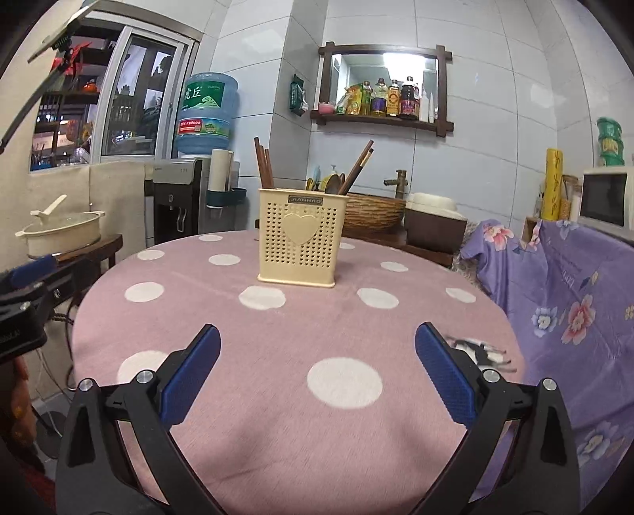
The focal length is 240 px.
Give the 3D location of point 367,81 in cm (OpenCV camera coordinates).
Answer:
(26.7, -92.7, 103.5)

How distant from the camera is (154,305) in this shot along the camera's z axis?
0.909 ft

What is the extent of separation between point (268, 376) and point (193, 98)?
107.8 centimetres

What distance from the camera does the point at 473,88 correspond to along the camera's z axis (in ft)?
2.857

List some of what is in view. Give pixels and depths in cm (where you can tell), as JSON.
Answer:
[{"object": "flowered purple cover", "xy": [563, 301]}, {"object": "spoon", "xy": [334, 184], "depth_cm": 40.2}]

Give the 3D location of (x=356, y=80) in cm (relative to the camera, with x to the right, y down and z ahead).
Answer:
(21.9, -100.0, 111.5)

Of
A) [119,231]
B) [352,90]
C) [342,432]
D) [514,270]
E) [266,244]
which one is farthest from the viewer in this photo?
[352,90]

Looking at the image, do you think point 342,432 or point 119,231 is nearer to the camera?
point 342,432

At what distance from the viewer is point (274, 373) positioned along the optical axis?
207 mm

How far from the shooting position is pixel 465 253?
0.704 meters

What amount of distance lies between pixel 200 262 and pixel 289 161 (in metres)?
0.849

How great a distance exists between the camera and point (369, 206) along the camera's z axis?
859 millimetres

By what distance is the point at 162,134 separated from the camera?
0.918 metres

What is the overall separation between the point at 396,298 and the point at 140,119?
132.5 centimetres

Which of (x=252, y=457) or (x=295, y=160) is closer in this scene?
(x=252, y=457)

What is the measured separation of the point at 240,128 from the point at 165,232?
60.1cm

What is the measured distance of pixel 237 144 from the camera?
1.025 m

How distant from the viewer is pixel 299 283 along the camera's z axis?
40.6cm
